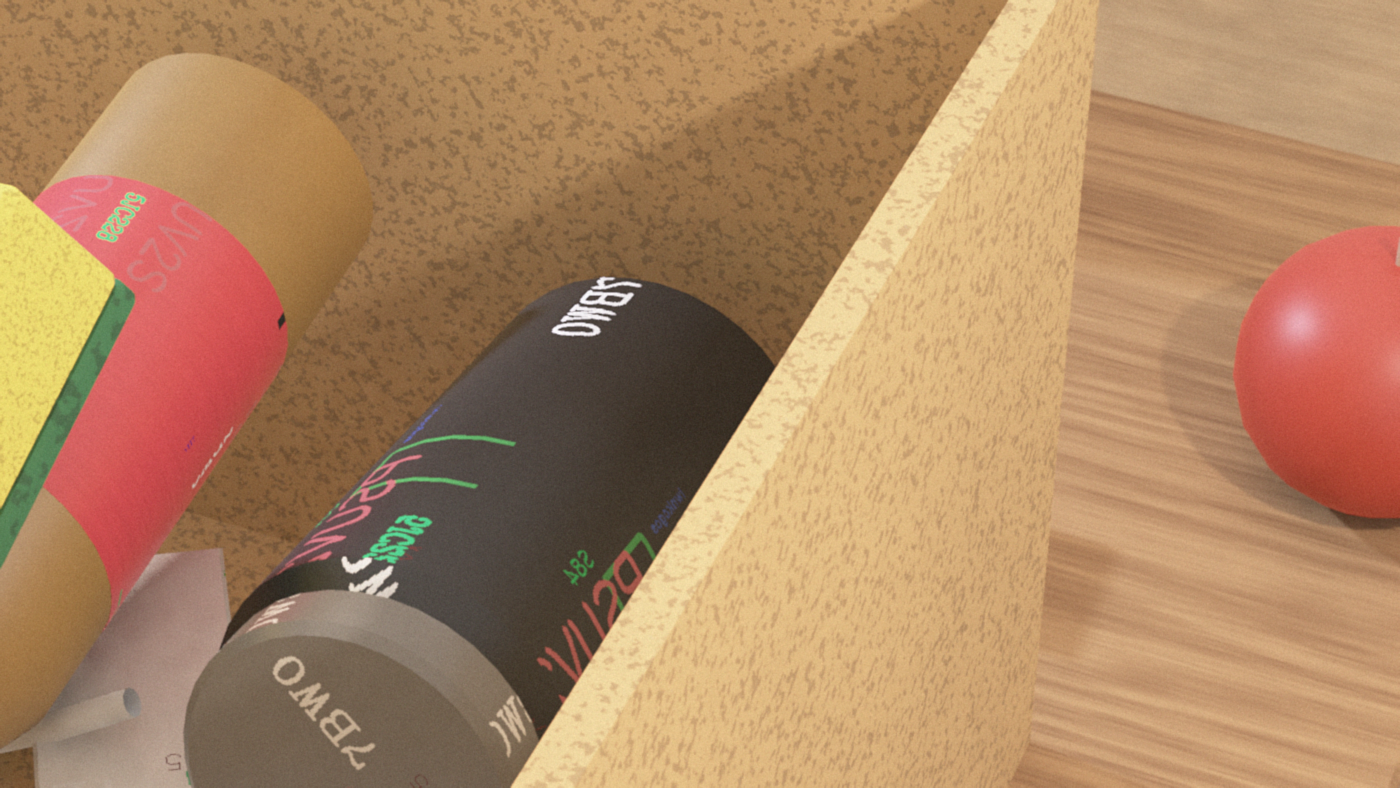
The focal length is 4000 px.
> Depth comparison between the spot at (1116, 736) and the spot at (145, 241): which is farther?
spot at (1116, 736)
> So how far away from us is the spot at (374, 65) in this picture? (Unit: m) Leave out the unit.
0.851
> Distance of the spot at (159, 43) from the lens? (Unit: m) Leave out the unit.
0.872
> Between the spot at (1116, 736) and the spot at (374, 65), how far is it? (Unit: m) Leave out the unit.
0.228
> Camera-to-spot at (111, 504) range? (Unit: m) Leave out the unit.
0.753
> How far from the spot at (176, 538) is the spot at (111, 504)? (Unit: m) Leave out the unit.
0.201
